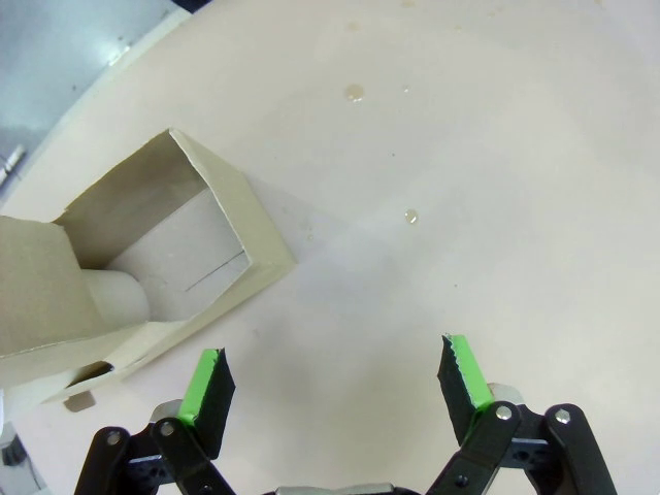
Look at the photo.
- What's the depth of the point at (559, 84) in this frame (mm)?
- 227 mm.
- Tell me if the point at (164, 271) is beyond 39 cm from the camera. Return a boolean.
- False
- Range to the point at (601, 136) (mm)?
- 220 mm.
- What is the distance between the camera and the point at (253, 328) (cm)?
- 24.6 cm.
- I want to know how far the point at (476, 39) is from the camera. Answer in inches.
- 9.4 in.
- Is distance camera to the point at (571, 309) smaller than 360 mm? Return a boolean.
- True
